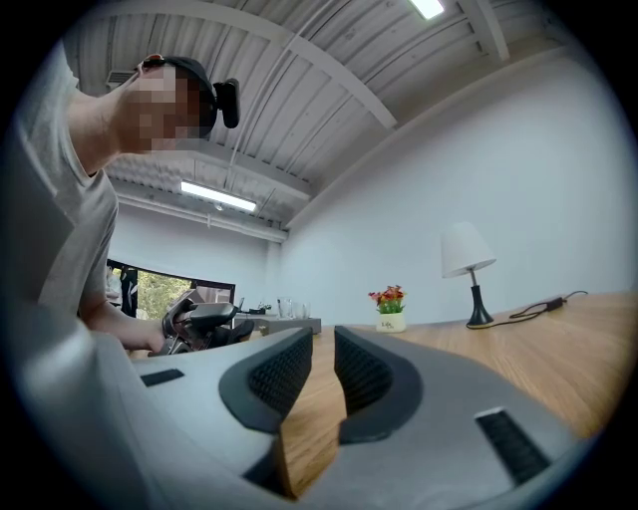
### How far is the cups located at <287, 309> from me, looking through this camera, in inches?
23.6 in.

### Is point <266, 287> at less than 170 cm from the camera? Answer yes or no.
No.

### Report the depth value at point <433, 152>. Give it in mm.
1055 mm.

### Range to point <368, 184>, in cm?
166.8 cm.

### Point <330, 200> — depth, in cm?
223.8 cm.

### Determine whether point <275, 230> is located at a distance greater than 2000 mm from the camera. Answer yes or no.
Yes.

